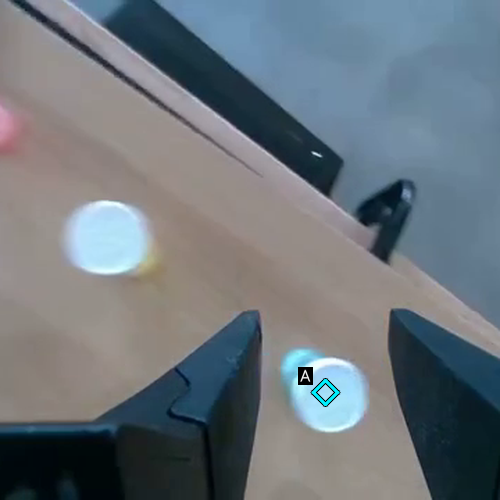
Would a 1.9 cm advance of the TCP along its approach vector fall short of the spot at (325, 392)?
Yes
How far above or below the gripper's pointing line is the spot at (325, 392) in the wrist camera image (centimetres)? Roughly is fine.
Nudge it 5 cm down.
